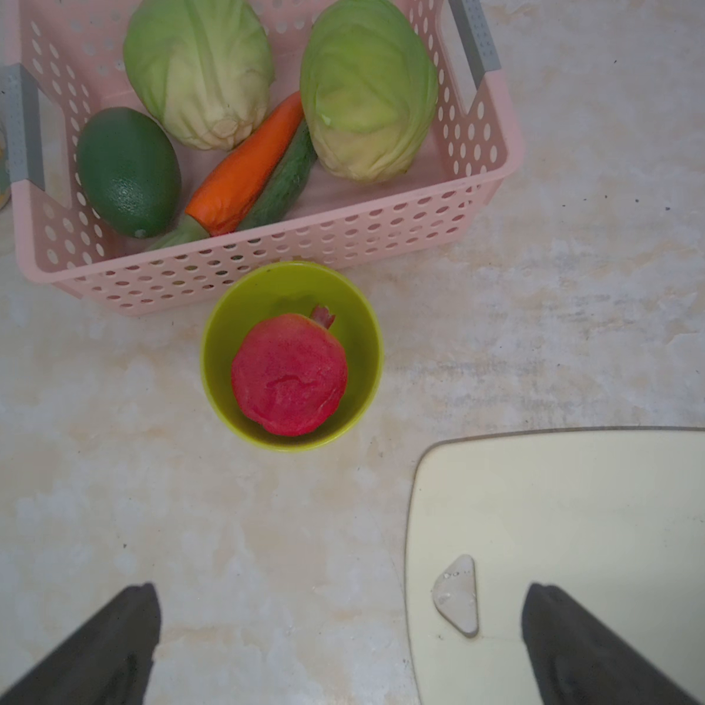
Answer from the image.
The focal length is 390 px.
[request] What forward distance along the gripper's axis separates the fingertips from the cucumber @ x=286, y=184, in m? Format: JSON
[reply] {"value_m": 0.251}
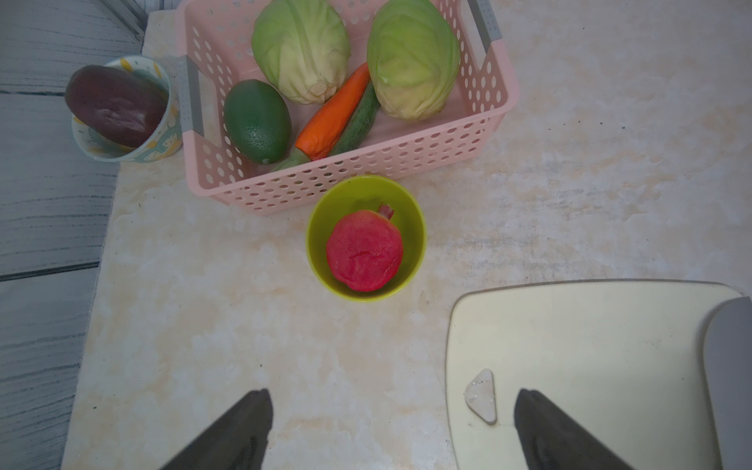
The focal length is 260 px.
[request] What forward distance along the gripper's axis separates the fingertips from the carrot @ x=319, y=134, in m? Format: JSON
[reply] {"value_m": 0.238}
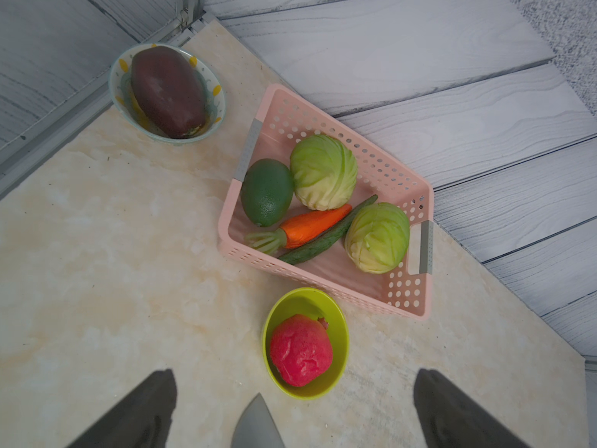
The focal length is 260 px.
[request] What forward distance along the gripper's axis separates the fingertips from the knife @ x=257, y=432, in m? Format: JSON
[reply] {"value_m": 0.098}
